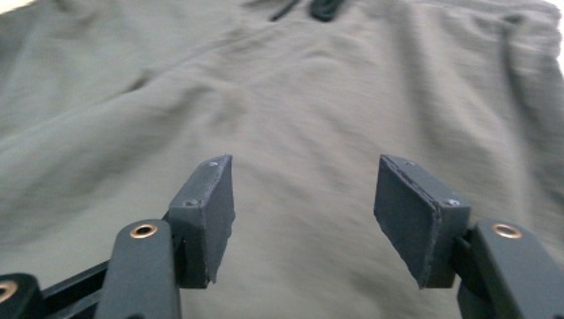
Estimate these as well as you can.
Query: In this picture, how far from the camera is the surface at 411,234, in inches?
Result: Roughly 3.1 in
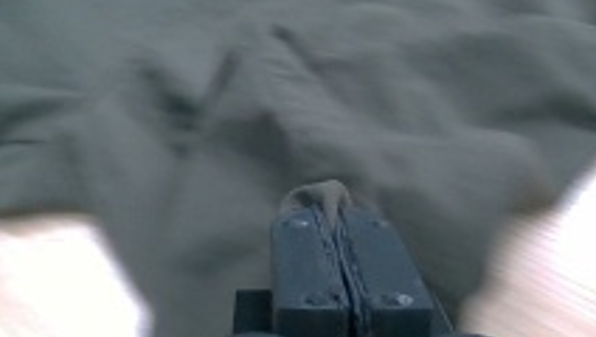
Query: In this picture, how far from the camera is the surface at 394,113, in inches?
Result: Roughly 9.4 in
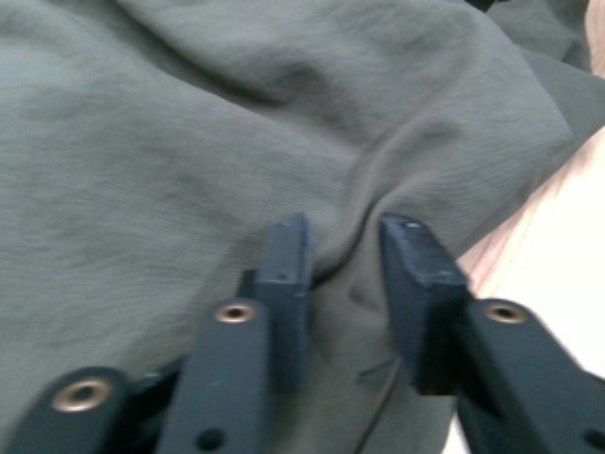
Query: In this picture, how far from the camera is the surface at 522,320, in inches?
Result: Roughly 2.6 in
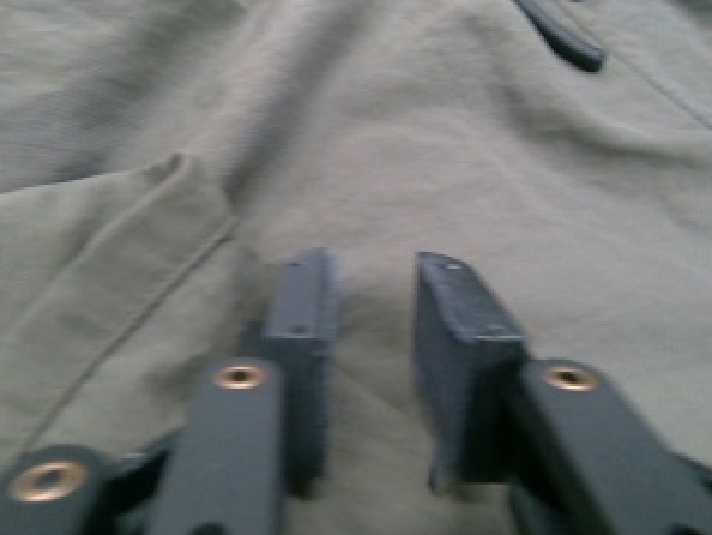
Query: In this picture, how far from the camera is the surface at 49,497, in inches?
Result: Roughly 2.1 in
